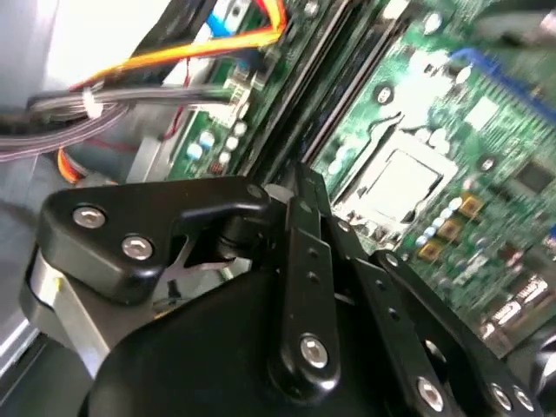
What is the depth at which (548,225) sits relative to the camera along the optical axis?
8.40 inches

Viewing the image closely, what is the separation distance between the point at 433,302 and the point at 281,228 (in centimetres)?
5.4

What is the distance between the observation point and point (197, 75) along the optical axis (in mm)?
181

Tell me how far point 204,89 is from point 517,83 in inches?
5.75

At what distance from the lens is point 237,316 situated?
73 millimetres

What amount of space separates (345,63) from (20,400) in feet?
0.802

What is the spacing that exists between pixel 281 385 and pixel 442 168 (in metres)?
0.168

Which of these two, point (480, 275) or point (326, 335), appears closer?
point (326, 335)

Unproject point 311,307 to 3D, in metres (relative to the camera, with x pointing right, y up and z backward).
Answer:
(0.008, -0.022, -0.075)

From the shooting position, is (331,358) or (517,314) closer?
(331,358)

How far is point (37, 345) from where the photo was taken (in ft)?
0.575

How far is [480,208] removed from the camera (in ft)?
0.673

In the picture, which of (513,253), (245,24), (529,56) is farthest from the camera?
(513,253)

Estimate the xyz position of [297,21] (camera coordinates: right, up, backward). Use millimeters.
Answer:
(10, 87, -162)

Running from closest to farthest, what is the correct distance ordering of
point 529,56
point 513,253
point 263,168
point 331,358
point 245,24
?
point 331,358, point 529,56, point 245,24, point 263,168, point 513,253

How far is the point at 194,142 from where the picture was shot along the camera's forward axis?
18.6 centimetres

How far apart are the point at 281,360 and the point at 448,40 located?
173mm

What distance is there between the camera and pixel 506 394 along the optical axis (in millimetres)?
81

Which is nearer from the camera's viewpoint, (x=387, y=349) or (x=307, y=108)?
(x=387, y=349)

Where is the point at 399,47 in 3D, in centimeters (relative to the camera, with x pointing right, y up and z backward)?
(6.0, 7.8, -16.8)

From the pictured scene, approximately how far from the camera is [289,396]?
0.200ft

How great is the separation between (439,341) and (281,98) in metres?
0.129

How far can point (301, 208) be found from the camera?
12.3 centimetres
